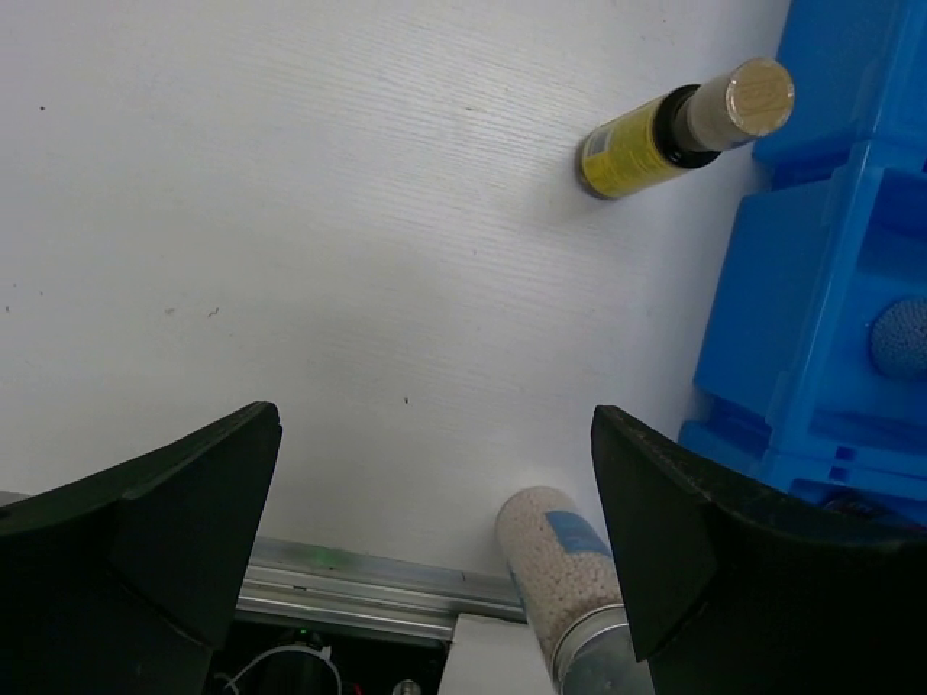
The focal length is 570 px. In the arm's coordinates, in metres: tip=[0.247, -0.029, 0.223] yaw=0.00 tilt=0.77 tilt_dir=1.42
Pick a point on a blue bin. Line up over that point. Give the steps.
Blue bin: at (855, 54)
Going straight down, the gripper lands at: (398, 337)
Offset right in the picture ~ 0.222 m
Offset up in the picture ~ 0.147 m
Picture right, in the arm's axes = (cos(yaw), sin(yaw)) = (cos(0.00), sin(0.00)) = (1.000, 0.000)
Picture up, in the arm's axes = (-sin(yaw), cos(yaw)) = (0.000, 1.000)
Move = offset right * picture right + offset up * picture up = 0.222 * (1.000, 0.000) + 0.147 * (0.000, 1.000) = (0.222, 0.147) m
Target = tip + move = (0.247, -0.029) + (0.222, 0.147) = (0.469, 0.118) m
Length of the move = sqrt(0.222**2 + 0.147**2) = 0.266 m
Lined up already (within 0.02 m)? 0.266 >= 0.02, so no
